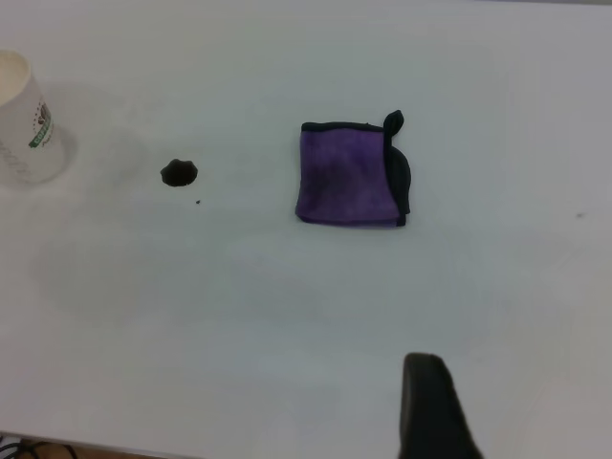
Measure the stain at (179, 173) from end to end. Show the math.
Real span ≈ 3.9 cm
Edge pixels: (161, 173), (197, 173)
Apparent span = 197 - 161 = 36 px
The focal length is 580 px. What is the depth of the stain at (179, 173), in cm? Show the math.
Depth = focal length · real span / apparent span = 580 · 3.9 / 36 = 62.8 cm
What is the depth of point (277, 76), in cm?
66.9
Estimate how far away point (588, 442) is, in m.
0.45
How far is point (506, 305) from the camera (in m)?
0.51
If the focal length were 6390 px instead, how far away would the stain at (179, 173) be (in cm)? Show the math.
Depth = focal length · real span / apparent span = 6390 · 3.9 / 36 = 692.2 cm
